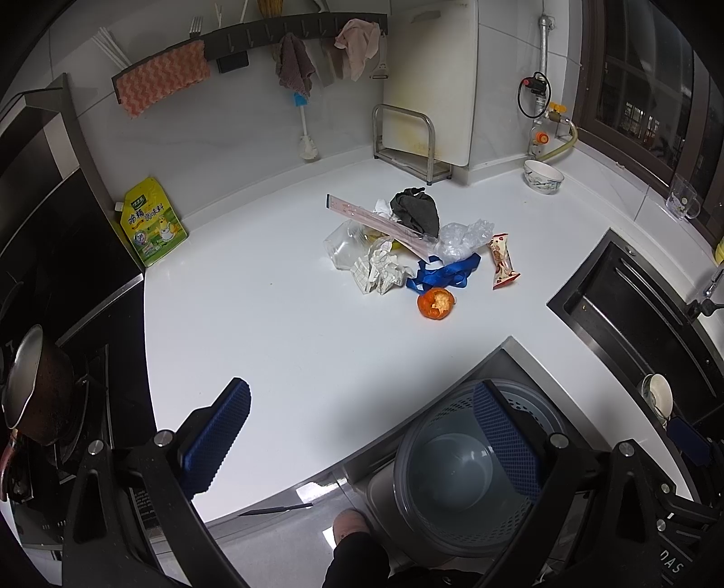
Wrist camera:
Pick the nearer of pixel (x=448, y=127) and the table at (x=271, y=326). Answer in a sentence. In the comparison between pixel (x=448, y=127) and the table at (x=271, y=326), the closer to the camera is the table at (x=271, y=326).
what depth is the pink strip at (x=378, y=220) at
(in mm) Answer in a sentence. The photo places the pink strip at (x=378, y=220) at a depth of 401 mm.
How far is pixel (x=418, y=421) from where the picture was taken in mm? Tell me briefly. The range from the camera to pixel (x=418, y=421) is 346 mm.
